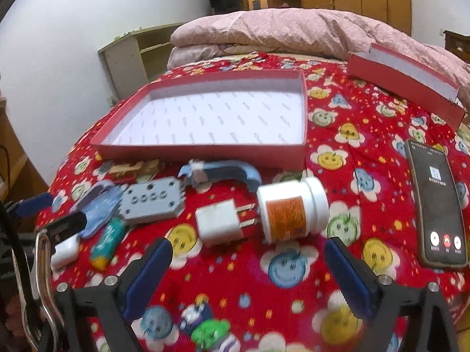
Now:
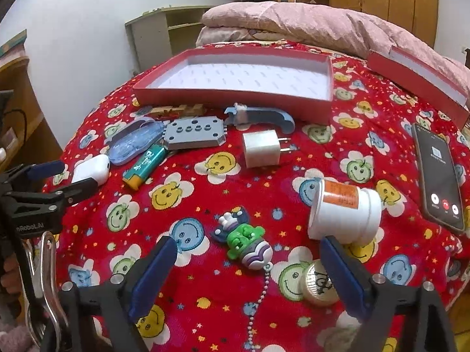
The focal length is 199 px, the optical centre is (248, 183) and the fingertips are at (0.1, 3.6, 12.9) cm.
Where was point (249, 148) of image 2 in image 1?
[203, 231]
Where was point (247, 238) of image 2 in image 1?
[210, 338]
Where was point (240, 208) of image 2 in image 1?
[203, 300]
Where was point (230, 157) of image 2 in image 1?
[190, 231]
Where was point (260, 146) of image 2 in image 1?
[216, 227]
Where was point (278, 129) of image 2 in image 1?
[242, 187]
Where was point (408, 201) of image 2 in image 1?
[402, 260]
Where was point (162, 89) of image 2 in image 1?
[116, 146]
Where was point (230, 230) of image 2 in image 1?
[194, 326]
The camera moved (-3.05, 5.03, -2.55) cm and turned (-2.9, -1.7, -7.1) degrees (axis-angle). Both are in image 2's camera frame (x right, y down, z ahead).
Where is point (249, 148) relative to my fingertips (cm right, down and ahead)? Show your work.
Same point in image 1: (203, 231)
Lens distortion: small
Corrected for the turn = (203, 231) rotated by (2.9, 1.7, 7.1) degrees = (205, 215)
Disparity in y = 215 - 148 = 67 px
Pixels from centre = 215 - 183 = 32 px
Depth = (focal length * move down - pixels from centre * move ahead) / disparity = (199 * 5.03 - 32 * (-2.55)) / 67 = (1000.97 - (-81.6)) / 67 = 1082.57 / 67 = 16.2 cm
Right of the camera = (x - centre x) * depth / focal length = (249 - 248) * 16.2 / 199 = 0.1 cm
Down from the camera = (y - centre y) * depth / focal length = (148 - 183) * 16.2 / 199 = -2.8 cm
Offset = (right, down, depth) - fingertips = (0.1, -2.8, 16.2) - (0.1, 3.6, 12.9) = (0.0, -6.4, 3.3) cm
If I closed now, would that point be between the fingertips? no
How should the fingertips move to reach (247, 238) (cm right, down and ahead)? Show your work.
Same point in image 1: (210, 338)
Lens distortion: too large to triangulate
Depth: about 12.2 cm
Right of the camera = (x - centre x) * depth / focal length = (247 - 248) * 12.2 / 199 = -0.1 cm
Down from the camera = (y - centre y) * depth / focal length = (238 - 183) * 12.2 / 199 = 3.4 cm
Offset = (right, down, depth) - fingertips = (-0.1, 3.4, 12.2) - (0.1, 3.6, 12.9) = (-0.2, -0.2, -0.7) cm
If I closed now, would that point be between the fingertips? yes
